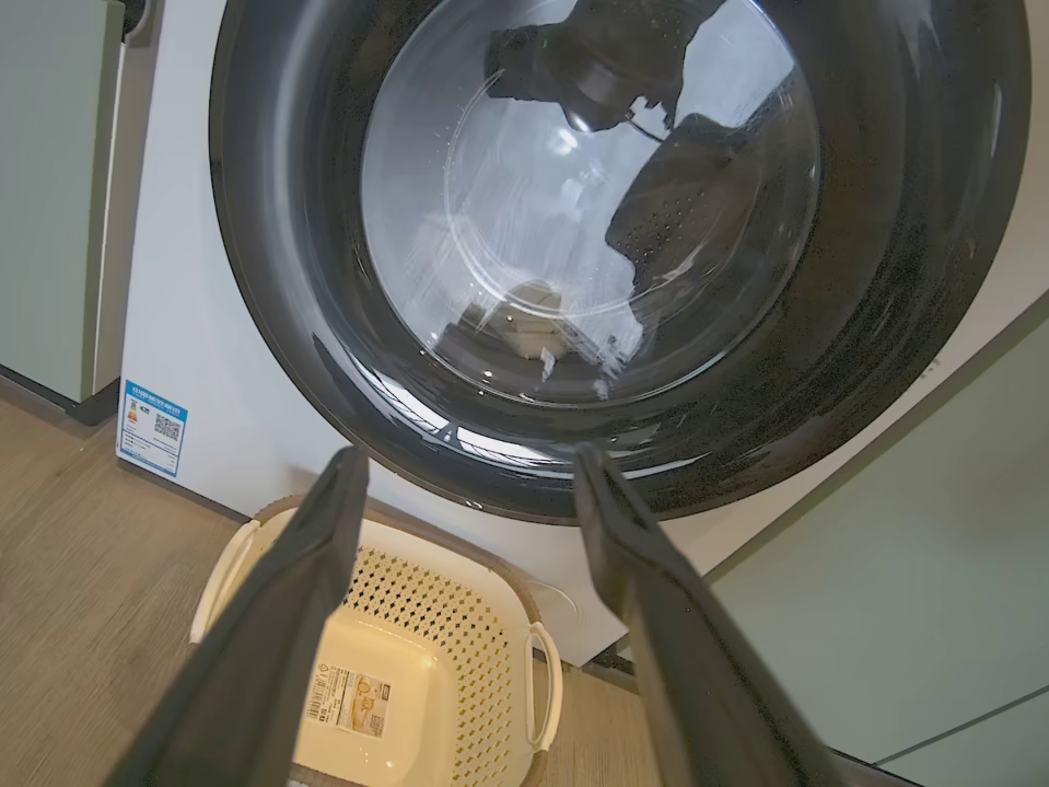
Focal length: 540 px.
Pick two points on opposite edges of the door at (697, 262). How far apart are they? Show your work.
Real size ≈ 47.6 cm
Opposite edges: (230, 262), (991, 262)
Size in the image = 991 − 230 = 761 px
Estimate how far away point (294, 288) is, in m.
0.404
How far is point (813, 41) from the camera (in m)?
0.291
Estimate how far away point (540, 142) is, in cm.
37.0
